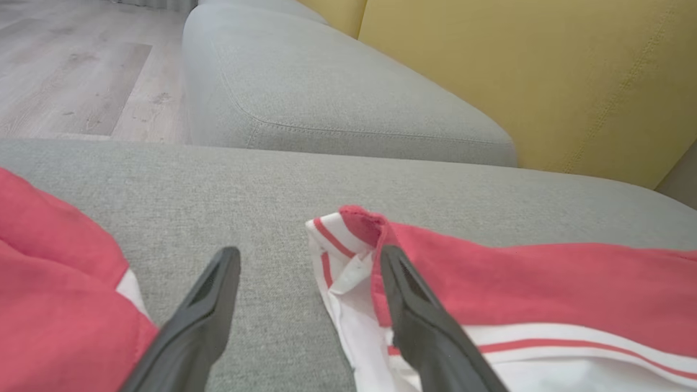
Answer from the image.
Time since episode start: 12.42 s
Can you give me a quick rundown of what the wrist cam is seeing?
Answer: The view is over a grey upholstered seat with red and white fabric lying on it, some at the left and some at the right. Two dark gripper fingers come in from the bottom edge. Yellow cushions or backrests are at the upper right, and a wood-look floor shows at the upper left.
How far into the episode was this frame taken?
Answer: It was taken 12.42 s after the episode started.
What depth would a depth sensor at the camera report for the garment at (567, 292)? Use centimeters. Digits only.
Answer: 17.3
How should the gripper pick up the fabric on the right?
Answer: Pinch the raised fold near its left end and lift slowly so the cloth doesn't slip or snag.
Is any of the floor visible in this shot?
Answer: Yes, at the upper left.
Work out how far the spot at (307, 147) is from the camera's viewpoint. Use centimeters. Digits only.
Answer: 49.2
